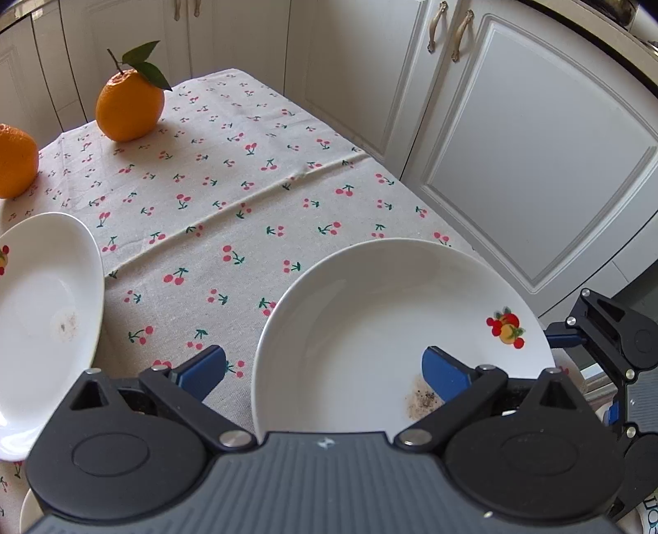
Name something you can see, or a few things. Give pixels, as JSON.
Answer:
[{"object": "bowl", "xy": [45, 304]}]

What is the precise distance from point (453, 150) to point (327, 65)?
51.7 centimetres

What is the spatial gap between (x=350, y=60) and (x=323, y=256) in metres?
0.84

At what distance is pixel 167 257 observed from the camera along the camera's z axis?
197 millimetres

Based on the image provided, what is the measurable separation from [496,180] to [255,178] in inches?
24.71

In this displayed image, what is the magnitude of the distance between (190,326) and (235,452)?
0.14m

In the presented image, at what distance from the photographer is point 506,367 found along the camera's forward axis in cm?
17.4

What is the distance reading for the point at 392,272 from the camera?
0.611 feet

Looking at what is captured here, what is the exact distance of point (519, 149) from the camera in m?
0.54

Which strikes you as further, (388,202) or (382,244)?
(388,202)

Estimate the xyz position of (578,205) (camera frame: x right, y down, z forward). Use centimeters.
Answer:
(54.8, -15.4, 48.3)

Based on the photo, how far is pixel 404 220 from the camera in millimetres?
245

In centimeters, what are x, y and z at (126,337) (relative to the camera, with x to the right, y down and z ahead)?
(-12.6, 3.9, 16.1)

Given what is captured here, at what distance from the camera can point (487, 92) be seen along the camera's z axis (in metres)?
0.52

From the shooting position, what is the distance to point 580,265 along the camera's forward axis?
0.54 metres

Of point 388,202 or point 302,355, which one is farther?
point 388,202

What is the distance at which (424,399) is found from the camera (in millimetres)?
164

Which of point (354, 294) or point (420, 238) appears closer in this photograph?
point (354, 294)
